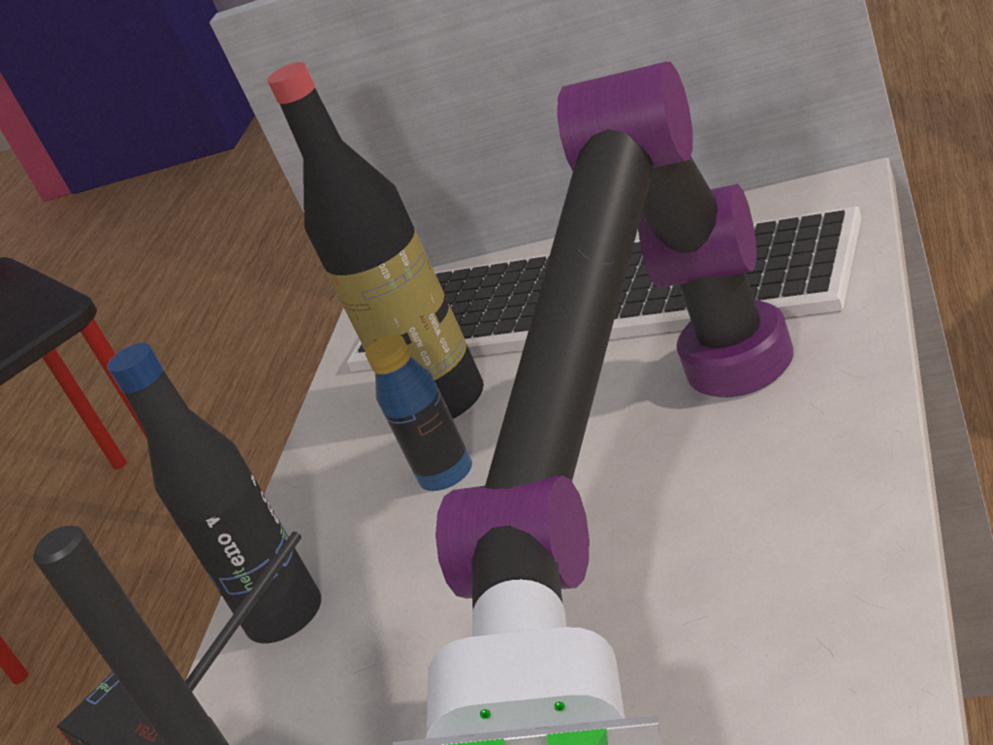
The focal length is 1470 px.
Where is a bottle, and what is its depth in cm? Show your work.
Position in the image: (372, 245)
Edges: (281, 68), (454, 418)
Span in the image = sqrt((454 - 281)^2 + (418 - 68)^2) = 390 px
Actual span ≈ 30.6 cm
Distance = focal length * actual span / span in the image = 1470 * 30.6 / 390 = 115.3 cm
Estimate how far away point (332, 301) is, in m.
2.980
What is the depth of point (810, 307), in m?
1.105
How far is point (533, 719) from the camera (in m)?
0.670
